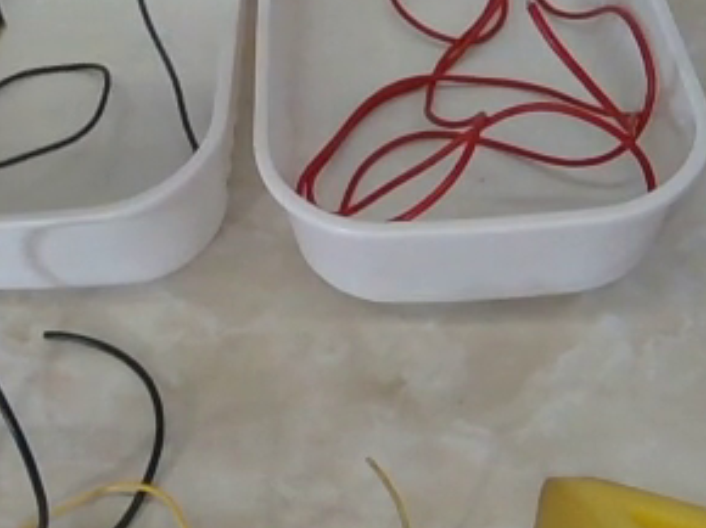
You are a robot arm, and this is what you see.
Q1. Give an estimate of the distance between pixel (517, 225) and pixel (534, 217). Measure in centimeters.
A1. approximately 0.6 cm

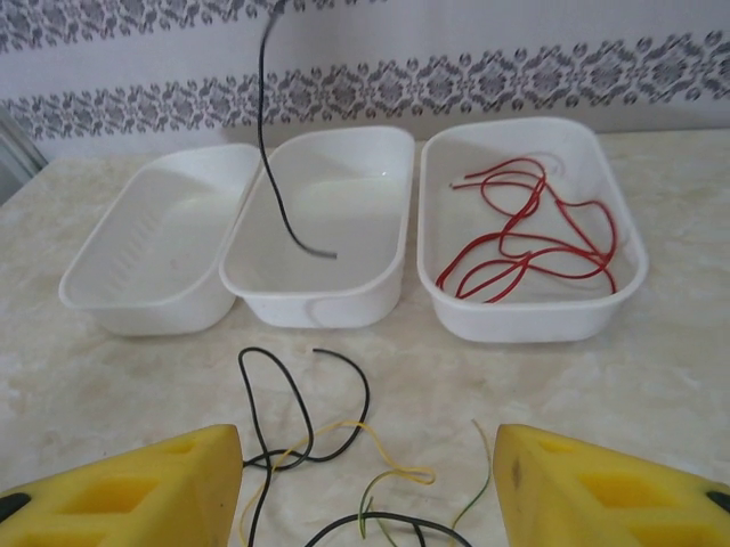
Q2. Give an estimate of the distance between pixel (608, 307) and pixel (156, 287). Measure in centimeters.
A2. approximately 42.8 cm

